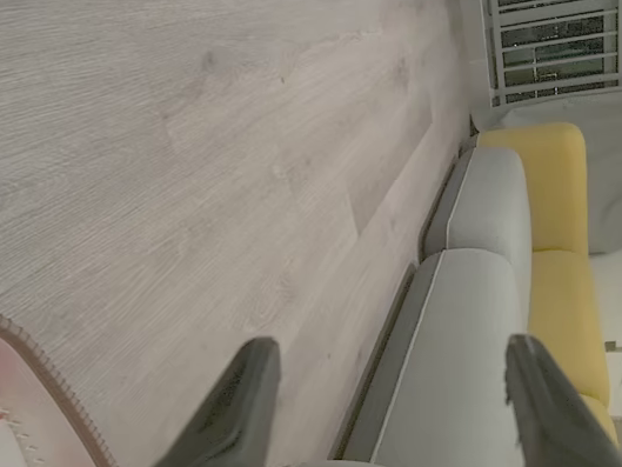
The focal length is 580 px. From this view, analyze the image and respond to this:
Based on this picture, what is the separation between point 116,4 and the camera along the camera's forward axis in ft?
2.433

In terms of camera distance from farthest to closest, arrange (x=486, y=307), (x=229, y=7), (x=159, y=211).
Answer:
(x=486, y=307) > (x=229, y=7) > (x=159, y=211)

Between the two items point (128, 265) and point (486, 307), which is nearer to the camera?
point (128, 265)

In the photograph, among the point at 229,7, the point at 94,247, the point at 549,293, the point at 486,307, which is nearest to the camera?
the point at 94,247

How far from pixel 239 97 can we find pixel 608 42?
11.015 feet

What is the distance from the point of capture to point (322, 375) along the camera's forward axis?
3.899ft

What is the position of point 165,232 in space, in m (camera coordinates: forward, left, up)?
(0.779, 0.184, 0.000)

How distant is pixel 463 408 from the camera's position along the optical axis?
1166mm

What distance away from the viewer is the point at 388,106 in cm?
184.0

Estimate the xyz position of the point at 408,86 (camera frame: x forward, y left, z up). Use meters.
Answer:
(2.106, -0.354, 0.535)

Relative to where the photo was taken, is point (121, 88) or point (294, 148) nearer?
point (121, 88)

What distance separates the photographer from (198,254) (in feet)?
2.758

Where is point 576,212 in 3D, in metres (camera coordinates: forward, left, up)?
(2.886, -1.398, 0.123)

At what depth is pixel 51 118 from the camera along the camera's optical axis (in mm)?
635

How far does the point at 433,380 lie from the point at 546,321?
4.313ft

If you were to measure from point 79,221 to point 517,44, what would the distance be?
11.902 ft

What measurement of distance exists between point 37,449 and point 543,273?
105.90 inches

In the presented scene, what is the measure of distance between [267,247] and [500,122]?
2.812m

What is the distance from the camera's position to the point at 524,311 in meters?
2.111

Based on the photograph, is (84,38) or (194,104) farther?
(194,104)

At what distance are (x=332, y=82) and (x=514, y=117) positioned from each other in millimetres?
2448

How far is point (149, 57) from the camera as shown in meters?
0.786

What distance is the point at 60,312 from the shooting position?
615 mm
